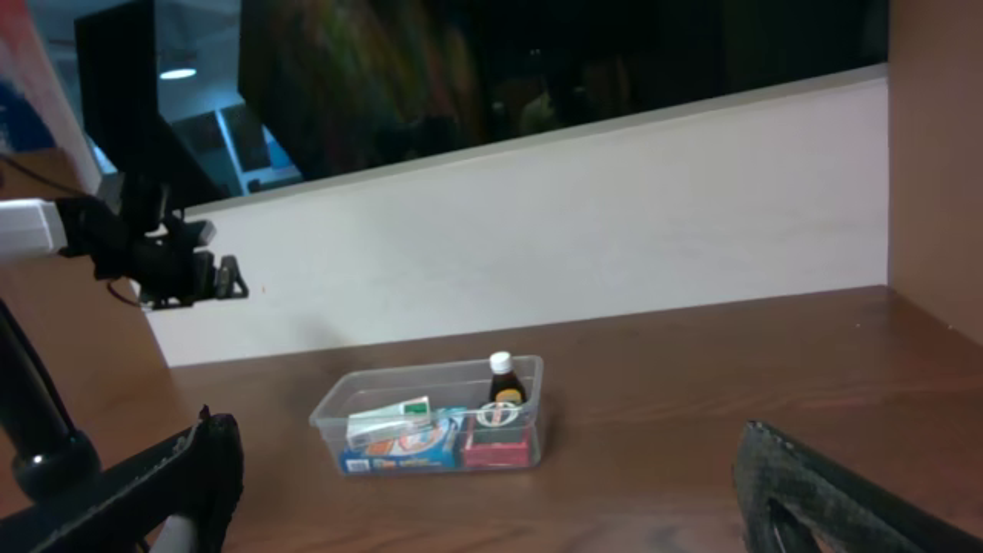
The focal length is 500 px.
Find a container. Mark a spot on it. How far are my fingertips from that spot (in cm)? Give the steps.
Where the fingertips would meet: pixel (485, 457), depth ≈ 9.5 cm
Container: pixel (476, 438), depth ≈ 64.6 cm
Ahead = object depth − fingertip depth = 64.6 − 9.5 = 55.1 cm
Right of the fingertips ≈ -1.3 cm
Down from the fingertips ≈ 17.8 cm
Total distance = √(ahead² + right² + down²) = √(55.1² + (-1.3)² + 17.8²) = 57.9 cm
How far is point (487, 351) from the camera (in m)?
0.99
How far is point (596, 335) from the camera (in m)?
0.94
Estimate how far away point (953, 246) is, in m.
0.71
